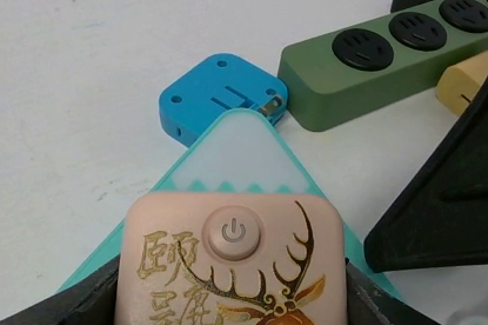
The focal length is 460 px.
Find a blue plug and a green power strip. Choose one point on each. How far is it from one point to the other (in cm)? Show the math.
Blue plug: pixel (214, 94), depth ≈ 25.6 cm
Green power strip: pixel (400, 54), depth ≈ 27.3 cm
Gap across the image ≈ 11.3 cm
Depth gap = 27.3 − 25.6 = 1.7 cm
Distance = √(gap across the image² + depth gap²) = √(11.3² + 1.7²) = 11.4 cm
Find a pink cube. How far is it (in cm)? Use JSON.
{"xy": [233, 307], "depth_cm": 10.7}
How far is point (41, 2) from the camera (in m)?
0.312
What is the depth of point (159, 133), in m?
0.259
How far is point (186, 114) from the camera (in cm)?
24.7
